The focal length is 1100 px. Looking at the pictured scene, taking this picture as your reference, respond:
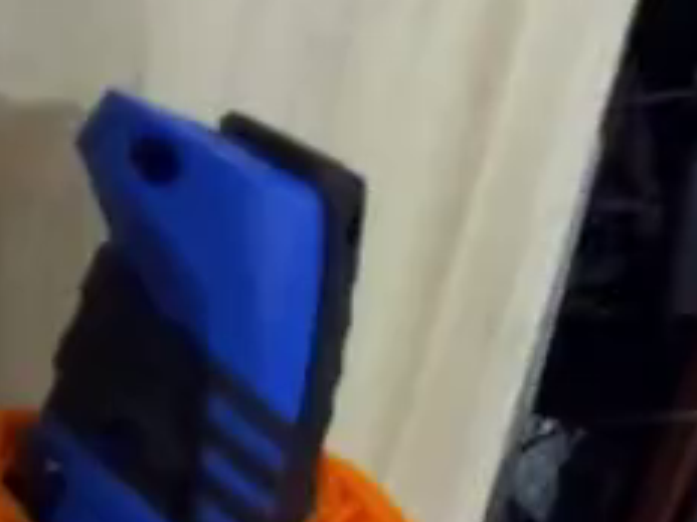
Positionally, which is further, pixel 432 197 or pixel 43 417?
pixel 432 197

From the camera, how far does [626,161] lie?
307.8 cm

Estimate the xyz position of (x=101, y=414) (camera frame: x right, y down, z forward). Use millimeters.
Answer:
(-38, 24, 167)

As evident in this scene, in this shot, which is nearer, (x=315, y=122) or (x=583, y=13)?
(x=315, y=122)

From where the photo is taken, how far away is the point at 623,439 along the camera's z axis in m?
1.325

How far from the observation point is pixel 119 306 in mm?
161

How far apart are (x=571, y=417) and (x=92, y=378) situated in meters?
1.246

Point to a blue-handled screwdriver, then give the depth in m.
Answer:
(188, 405), 0.160 m

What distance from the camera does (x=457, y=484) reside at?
425mm

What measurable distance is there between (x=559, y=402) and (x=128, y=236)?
4.161 feet

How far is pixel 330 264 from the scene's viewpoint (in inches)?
6.41

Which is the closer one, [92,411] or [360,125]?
[92,411]

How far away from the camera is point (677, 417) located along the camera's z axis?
1218mm

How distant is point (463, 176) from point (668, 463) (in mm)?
937

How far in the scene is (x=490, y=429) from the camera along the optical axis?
0.438 metres

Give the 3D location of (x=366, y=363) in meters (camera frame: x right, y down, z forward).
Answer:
(0.005, 0.031, 0.337)

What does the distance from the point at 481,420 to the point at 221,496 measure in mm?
260

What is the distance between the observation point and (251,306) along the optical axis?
156 mm
